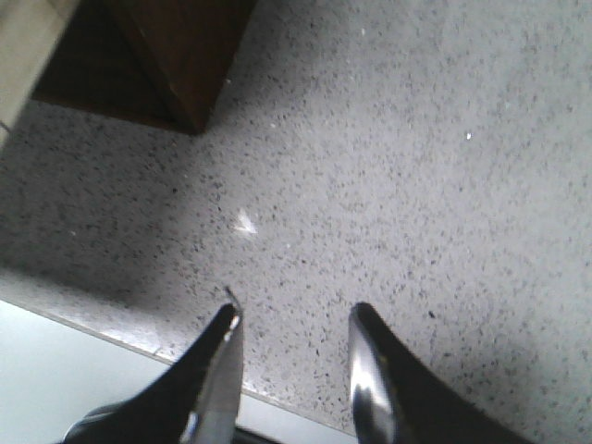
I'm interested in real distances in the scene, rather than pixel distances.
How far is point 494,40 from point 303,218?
17.1 centimetres

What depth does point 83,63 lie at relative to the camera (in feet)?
0.783

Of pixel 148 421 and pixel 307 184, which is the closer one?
pixel 148 421

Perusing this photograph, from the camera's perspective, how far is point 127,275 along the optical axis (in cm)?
26.0

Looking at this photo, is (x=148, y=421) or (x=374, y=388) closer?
(x=148, y=421)

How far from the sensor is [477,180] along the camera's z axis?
0.858 ft

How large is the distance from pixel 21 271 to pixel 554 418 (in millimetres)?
294

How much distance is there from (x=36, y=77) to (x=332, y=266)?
0.535 feet

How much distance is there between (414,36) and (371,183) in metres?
0.110

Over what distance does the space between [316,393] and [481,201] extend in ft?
0.454

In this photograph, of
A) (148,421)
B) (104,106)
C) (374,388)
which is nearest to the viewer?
(148,421)

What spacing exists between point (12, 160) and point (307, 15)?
0.712 feet

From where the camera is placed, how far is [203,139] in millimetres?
286

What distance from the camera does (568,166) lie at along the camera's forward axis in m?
0.260

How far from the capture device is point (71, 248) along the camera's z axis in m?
0.269

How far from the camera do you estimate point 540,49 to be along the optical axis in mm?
289

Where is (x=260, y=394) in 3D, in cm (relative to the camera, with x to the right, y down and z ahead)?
(-2.0, 9.3, 23.2)

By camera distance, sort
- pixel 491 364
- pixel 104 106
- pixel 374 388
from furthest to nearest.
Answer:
pixel 104 106 > pixel 491 364 > pixel 374 388

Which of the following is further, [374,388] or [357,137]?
[357,137]

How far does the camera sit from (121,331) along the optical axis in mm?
249

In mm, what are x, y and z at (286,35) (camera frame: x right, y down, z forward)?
(-9, -120, 309)

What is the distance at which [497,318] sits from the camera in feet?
0.769

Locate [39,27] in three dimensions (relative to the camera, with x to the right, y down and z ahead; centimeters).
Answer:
(-9.4, -6.7, 16.5)
